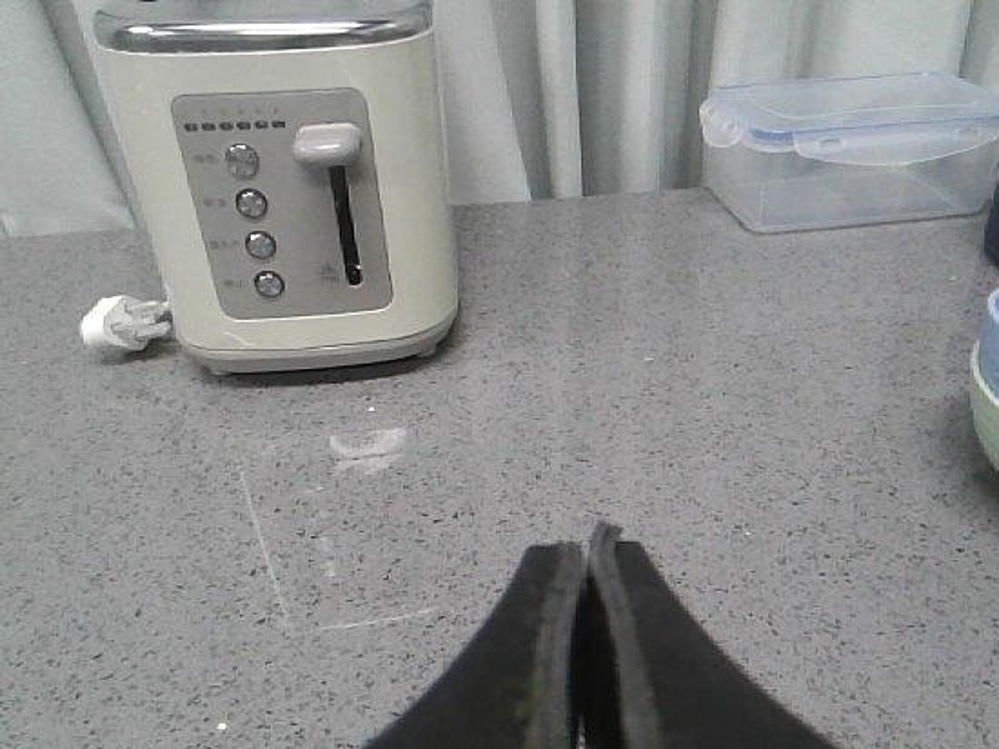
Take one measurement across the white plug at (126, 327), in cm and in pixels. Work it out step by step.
Actual size ~ 3.1 cm
Endpoints: (126, 295), (126, 349)
Size in pixels = 349 - 295 = 54 px
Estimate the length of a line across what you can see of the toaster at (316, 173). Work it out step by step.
Actual size ~ 14.3 cm
Endpoints: (134, 192), (443, 161)
Size in pixels = sqrt((443 - 134)**2 + (192 - 161)**2) = 311 px
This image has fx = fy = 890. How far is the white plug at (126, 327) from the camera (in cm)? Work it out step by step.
Distance = focal length * actual size / size in pixels = 890 * 3.1 / 54 = 51.1 cm
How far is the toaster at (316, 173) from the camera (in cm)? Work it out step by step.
Distance = focal length * actual size / size in pixels = 890 * 14.3 / 311 = 40.9 cm
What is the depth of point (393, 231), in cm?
43.7
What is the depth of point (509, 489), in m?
0.40
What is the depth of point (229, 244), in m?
0.42
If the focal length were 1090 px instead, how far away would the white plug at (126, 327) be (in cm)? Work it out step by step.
Distance = focal length * actual size / size in pixels = 1090 * 3.1 / 54 = 62.6 cm
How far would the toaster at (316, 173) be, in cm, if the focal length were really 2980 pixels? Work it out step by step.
Distance = focal length * actual size / size in pixels = 2980 * 14.3 / 311 = 137.0 cm
